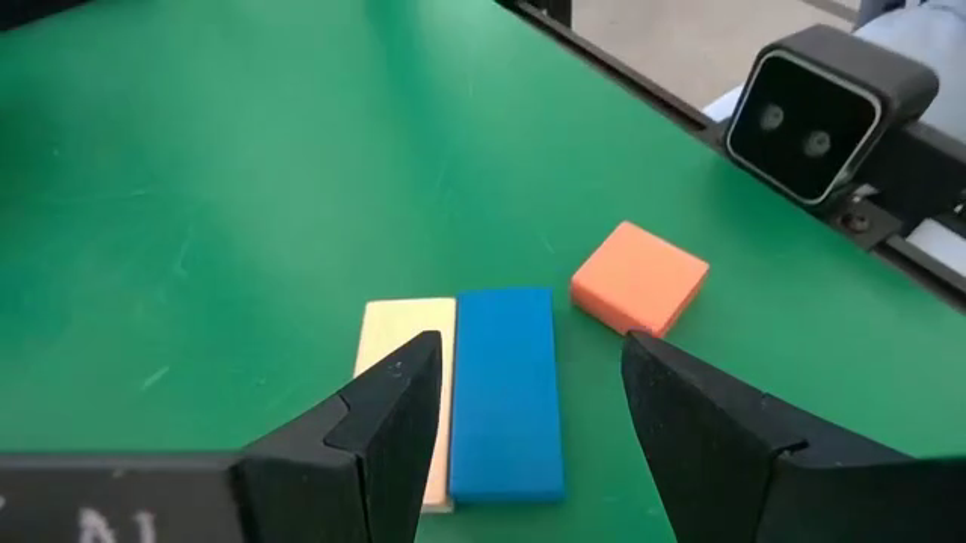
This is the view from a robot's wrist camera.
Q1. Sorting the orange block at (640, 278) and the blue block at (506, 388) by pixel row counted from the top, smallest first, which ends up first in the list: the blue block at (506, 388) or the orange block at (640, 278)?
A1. the orange block

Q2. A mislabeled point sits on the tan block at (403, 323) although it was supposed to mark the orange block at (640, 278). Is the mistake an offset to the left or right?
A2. left

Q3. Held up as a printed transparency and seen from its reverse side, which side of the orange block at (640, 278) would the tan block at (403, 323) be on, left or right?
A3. right

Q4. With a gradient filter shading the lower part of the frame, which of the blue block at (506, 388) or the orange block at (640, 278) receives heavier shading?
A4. the blue block

